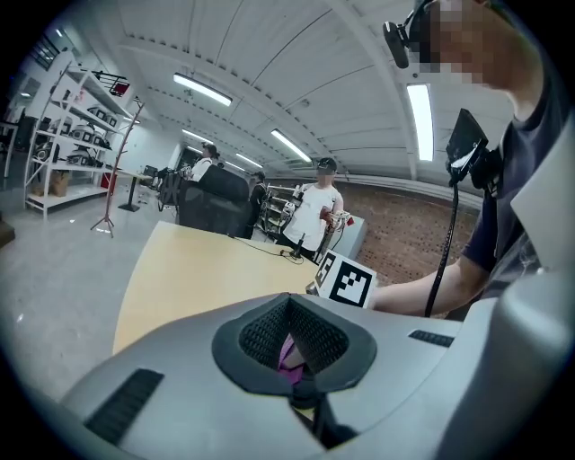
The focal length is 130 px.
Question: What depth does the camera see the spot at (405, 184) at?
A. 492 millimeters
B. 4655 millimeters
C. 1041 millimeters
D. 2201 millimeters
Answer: D

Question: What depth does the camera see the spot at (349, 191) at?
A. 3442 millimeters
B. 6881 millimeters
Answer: A

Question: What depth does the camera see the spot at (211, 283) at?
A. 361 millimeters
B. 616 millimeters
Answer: A

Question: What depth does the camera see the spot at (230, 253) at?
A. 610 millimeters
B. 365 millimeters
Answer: A

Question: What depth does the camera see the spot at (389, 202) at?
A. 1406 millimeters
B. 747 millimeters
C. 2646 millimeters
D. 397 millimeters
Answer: C

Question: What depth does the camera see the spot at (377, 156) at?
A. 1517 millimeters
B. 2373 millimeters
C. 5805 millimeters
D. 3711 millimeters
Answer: B

